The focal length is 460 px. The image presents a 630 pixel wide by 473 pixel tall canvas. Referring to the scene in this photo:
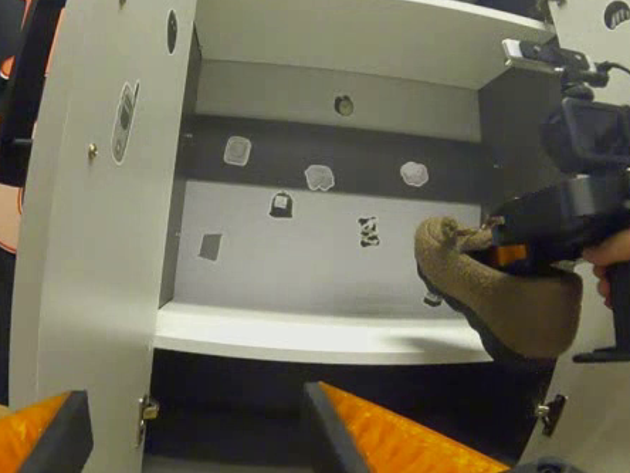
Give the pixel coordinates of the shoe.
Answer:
[503,310]

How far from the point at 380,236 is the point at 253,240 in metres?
0.225

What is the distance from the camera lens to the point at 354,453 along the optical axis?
4.44 inches

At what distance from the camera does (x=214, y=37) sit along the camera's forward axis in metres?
0.666

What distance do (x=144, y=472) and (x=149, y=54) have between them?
1.889 feet

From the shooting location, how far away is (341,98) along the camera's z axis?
787 millimetres

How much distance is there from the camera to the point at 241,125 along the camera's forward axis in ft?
2.500

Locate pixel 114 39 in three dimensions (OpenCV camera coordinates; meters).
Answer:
(-0.104, -0.122, 0.206)

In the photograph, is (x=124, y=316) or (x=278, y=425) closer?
(x=124, y=316)

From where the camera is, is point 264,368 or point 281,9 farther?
point 264,368

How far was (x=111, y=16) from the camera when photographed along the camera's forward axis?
0.193m

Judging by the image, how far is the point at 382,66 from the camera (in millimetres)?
754

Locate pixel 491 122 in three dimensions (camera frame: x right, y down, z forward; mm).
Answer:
(337, -221, 773)

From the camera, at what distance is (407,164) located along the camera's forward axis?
2.642 ft

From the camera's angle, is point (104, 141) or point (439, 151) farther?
point (439, 151)

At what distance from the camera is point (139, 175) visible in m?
0.307

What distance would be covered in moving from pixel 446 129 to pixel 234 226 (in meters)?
0.443

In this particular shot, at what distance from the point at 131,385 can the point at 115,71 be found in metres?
0.289
